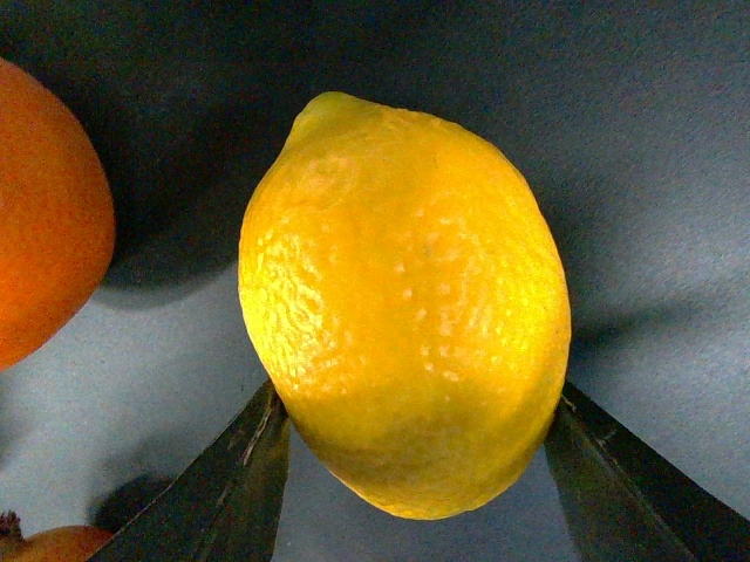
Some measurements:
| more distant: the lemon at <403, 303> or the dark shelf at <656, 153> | dark shelf |
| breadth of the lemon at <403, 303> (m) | 0.060 |
